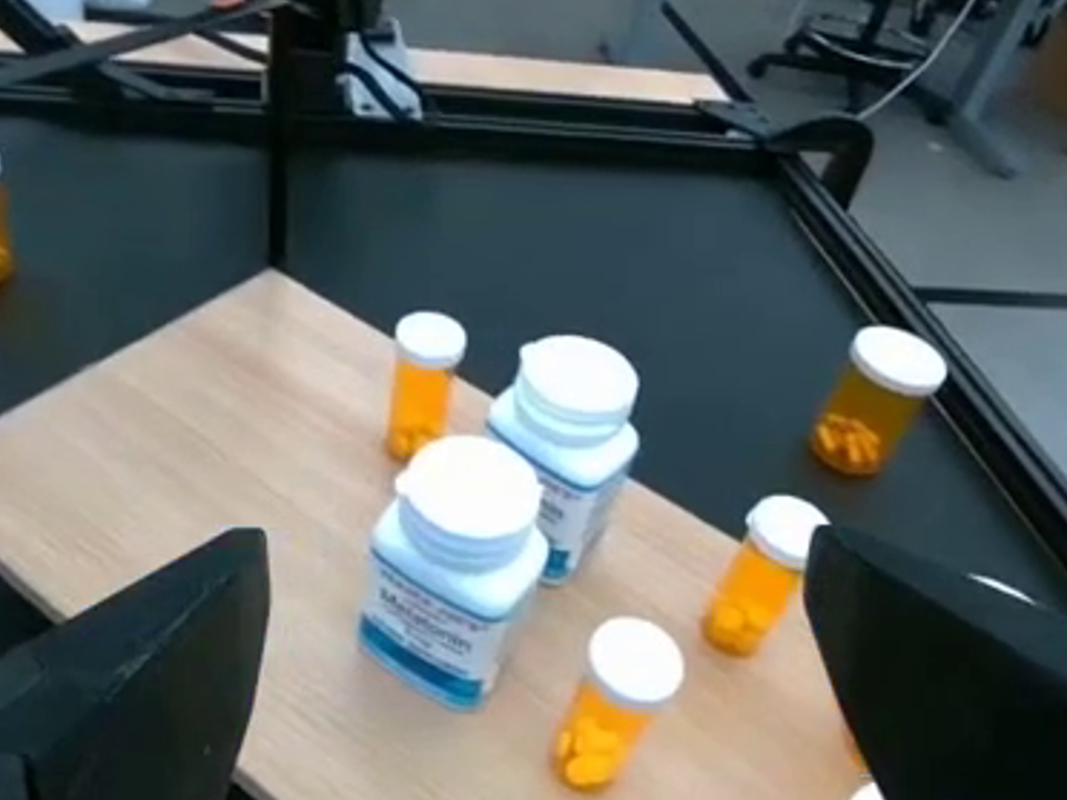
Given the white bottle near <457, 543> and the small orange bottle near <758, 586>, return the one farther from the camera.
small orange bottle
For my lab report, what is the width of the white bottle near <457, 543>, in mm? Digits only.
49
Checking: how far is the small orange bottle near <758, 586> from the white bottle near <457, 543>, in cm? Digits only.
12.0
